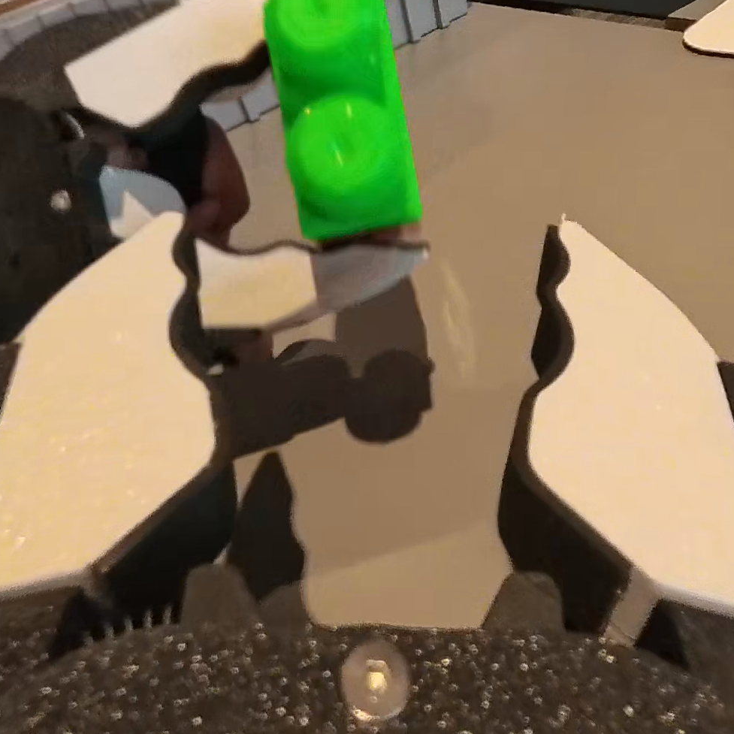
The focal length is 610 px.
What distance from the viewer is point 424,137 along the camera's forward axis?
359mm

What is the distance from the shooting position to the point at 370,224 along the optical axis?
0.148 metres

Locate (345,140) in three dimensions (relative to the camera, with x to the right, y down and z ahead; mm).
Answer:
(-5, -52, 126)

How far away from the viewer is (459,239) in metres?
0.284

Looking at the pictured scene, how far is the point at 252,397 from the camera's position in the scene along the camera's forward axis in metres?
0.252

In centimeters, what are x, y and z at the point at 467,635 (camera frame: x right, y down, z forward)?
(0.9, 2.2, 5.9)

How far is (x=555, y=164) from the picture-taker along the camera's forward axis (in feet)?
0.996

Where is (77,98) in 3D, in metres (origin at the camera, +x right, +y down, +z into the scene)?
(-0.087, -0.083, 0.170)

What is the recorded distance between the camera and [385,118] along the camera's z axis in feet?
0.416

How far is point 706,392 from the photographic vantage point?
86 mm

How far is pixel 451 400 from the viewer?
22.4cm

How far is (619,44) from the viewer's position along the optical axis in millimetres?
376
